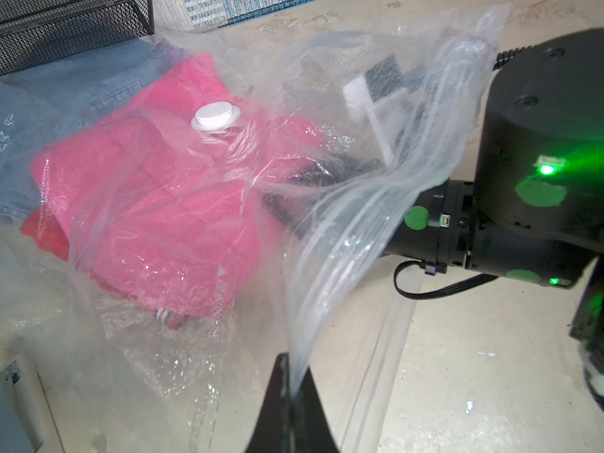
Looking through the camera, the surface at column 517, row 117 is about 0.091 m away.
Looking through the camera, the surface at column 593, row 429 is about 0.236 m away.
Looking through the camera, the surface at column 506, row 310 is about 0.271 m away.
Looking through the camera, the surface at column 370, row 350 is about 0.269 m away.
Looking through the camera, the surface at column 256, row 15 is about 0.460 m away.
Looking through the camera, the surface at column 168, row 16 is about 0.441 m away.
